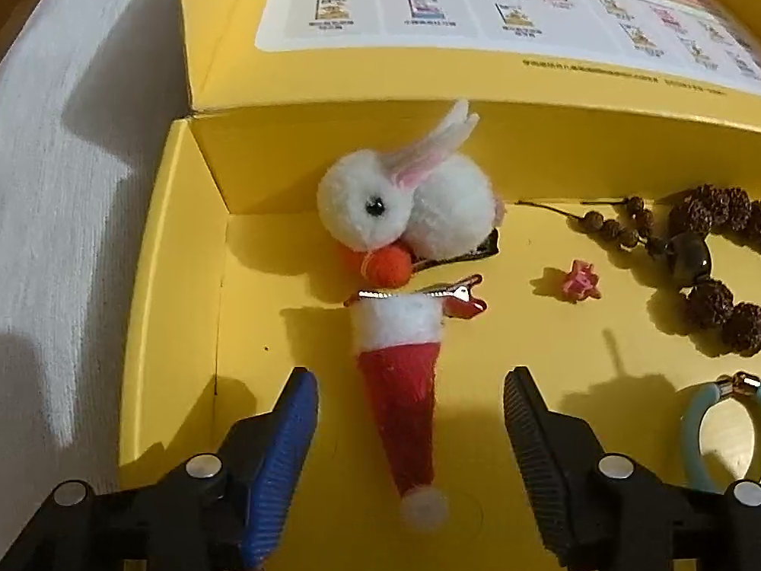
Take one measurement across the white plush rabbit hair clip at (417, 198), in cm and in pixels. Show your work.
True size ≈ 5.0 cm
Opposite edges: (335, 239), (479, 168)
Apparent size = √((479 - 335)² + (239 - 168)²) = 161 px
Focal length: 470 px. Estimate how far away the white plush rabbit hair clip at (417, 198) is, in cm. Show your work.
Depth = focal length × true size / apparent size = 470 × 5.0 / 161 = 14.6 cm
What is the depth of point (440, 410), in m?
0.15
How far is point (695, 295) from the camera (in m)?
0.16
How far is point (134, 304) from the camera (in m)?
0.10
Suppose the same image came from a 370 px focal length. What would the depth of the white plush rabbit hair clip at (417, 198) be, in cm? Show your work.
Depth = focal length × true size / apparent size = 370 × 5.0 / 161 = 11.5 cm
